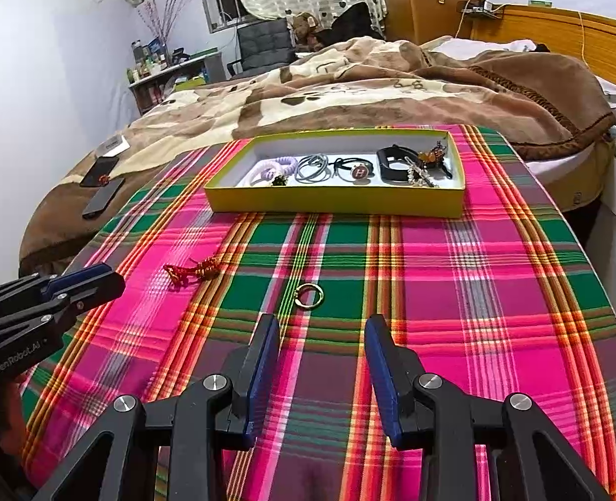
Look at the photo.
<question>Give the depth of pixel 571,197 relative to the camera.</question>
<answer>It's 0.575 meters away.</answer>
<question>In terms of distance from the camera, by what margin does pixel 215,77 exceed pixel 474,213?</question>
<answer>1.908 meters, approximately.</answer>
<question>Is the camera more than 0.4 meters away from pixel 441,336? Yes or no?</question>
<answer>no</answer>
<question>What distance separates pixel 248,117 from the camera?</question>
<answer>Roughly 0.848 meters from the viewpoint.</answer>
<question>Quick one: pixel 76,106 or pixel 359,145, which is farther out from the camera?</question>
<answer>Pixel 76,106 is farther.</answer>
